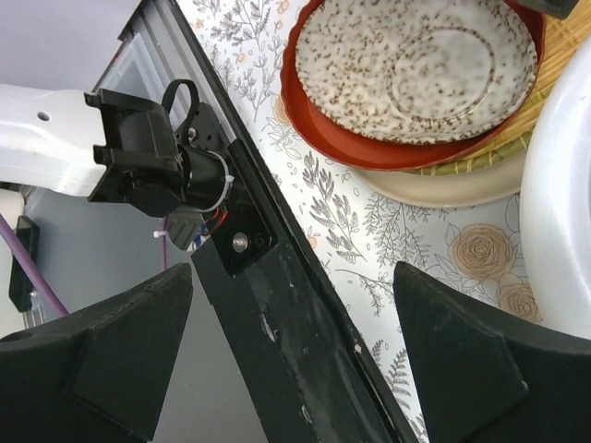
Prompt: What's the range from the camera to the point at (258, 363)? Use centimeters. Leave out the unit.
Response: 35

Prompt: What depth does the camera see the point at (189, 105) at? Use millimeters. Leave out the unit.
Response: 436

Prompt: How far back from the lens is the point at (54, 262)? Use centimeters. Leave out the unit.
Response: 61

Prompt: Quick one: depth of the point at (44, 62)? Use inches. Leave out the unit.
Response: 20

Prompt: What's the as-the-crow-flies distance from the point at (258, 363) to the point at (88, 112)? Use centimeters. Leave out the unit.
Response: 26

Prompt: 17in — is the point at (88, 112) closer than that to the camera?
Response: yes

